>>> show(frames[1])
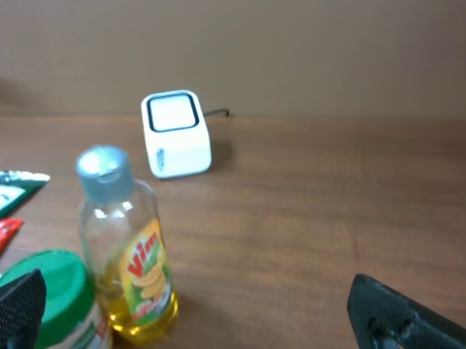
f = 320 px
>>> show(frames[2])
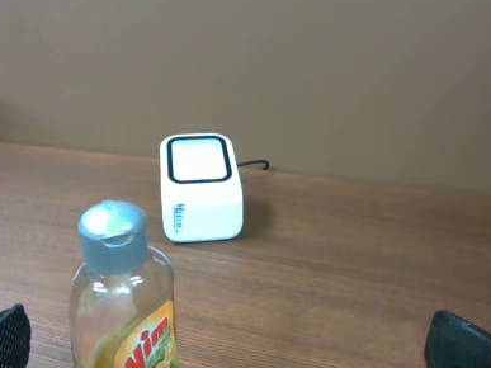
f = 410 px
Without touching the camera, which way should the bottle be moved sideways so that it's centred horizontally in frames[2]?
Right
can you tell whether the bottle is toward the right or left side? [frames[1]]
Left
